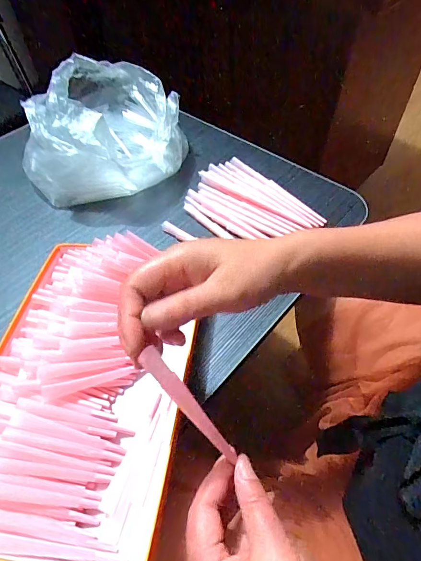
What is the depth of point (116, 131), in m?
0.505
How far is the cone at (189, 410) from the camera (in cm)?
24.6
